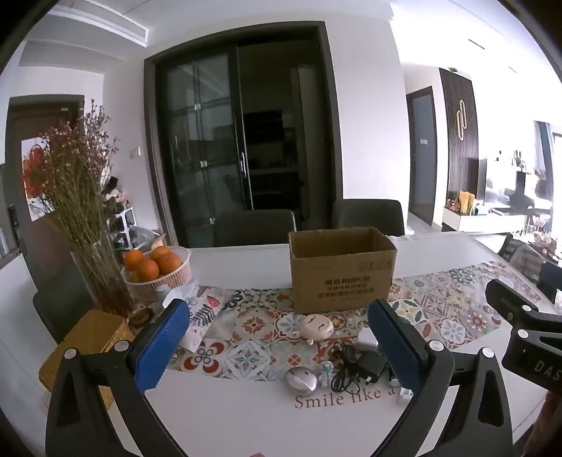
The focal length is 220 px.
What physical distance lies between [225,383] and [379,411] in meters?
0.272

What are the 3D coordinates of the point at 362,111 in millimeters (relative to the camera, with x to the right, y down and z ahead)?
(620, -946, 1311)

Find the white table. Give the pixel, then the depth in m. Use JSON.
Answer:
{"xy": [224, 418], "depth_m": 0.253}

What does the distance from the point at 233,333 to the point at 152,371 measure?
411 millimetres

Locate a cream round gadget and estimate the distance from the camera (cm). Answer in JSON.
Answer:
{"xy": [316, 327], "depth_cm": 39.8}

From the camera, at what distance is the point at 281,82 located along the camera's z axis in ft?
4.961

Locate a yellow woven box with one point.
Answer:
[87,345]

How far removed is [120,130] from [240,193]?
134.3 cm

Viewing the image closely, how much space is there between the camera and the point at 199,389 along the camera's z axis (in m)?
0.304

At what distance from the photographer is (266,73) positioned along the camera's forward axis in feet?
4.831

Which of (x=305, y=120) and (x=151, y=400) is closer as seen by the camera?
(x=151, y=400)

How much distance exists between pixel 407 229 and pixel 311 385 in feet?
6.889

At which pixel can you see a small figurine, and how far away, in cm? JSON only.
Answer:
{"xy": [324, 371], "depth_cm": 31.3}

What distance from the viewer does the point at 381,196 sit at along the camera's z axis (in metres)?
1.567

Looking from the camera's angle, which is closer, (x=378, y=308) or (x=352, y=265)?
(x=378, y=308)

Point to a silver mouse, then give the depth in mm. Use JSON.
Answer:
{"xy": [301, 378], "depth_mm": 298}

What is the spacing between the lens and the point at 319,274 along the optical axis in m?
0.433

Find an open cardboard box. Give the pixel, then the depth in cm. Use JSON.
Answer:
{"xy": [340, 272], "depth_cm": 42.9}

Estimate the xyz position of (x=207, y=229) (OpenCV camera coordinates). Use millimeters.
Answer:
(-652, -91, 1893)

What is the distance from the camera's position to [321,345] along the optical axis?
0.391 metres

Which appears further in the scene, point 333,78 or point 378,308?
point 333,78

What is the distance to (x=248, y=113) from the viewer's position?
1.655m

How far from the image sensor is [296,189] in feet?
6.806
